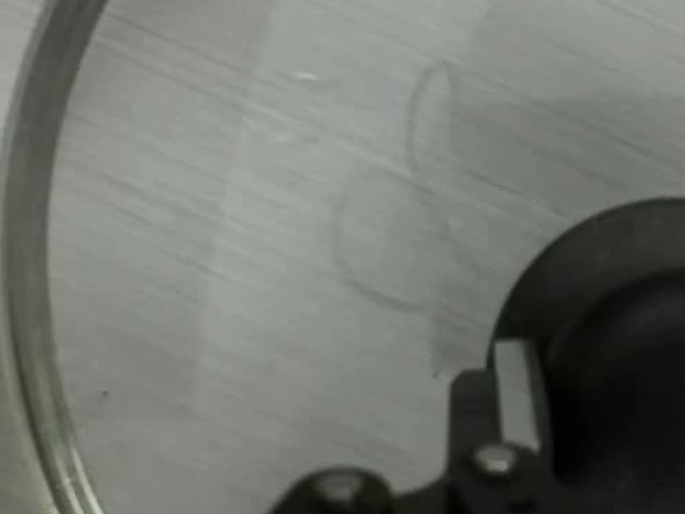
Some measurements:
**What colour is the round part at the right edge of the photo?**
The round part at the right edge is black.

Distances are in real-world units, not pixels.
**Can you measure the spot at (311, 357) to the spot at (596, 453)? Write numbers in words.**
Six inches

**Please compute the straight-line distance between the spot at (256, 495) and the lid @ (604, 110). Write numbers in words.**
Six inches

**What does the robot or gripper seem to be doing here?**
It seems to be handling a lid, though the photo doesn't show whether it is picking it up or putting it down.

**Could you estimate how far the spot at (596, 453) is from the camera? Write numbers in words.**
Six inches

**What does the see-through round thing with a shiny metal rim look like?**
A glass lid

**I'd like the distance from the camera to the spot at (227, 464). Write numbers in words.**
Eleven inches

